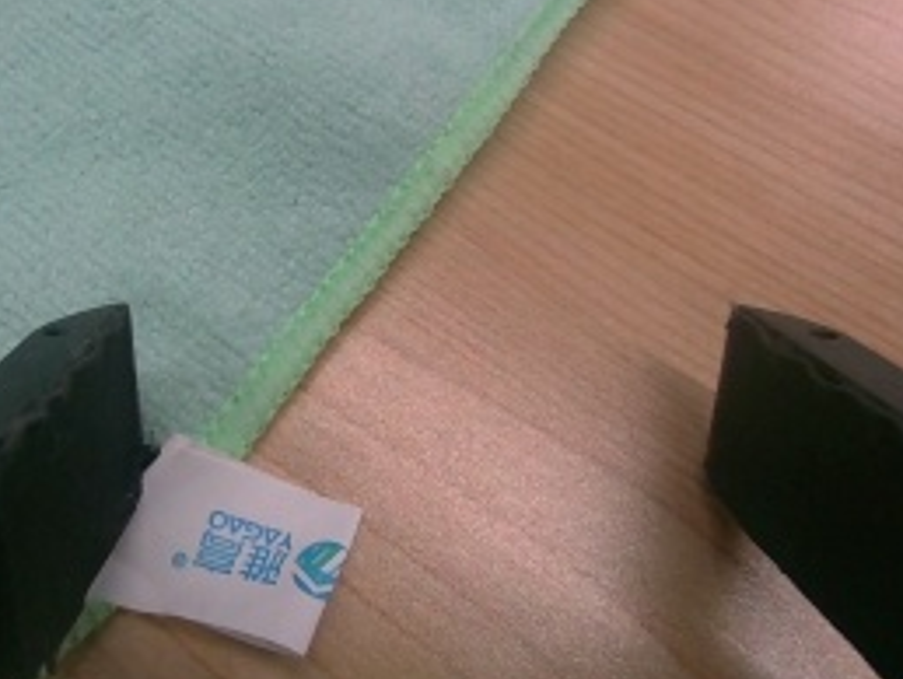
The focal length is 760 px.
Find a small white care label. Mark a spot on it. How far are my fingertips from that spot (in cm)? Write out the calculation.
Where the fingertips would meet: pixel (419, 351), depth ≈ 11.2 cm
Small white care label: pixel (232, 544), depth ≈ 8.5 cm
Forward = object depth − fingertip depth = 8.5 − 11.2 = -2.7 cm
Right of the fingertips ≈ -2.3 cm
Down from the fingertips ≈ 2.0 cm
Total distance = √(forward² + right² + down²) = √((-2.7)² + (-2.3)² + 2.0²) = 4.1 cm
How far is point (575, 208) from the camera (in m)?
0.120
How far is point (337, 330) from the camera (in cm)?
11.1
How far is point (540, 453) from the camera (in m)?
0.104
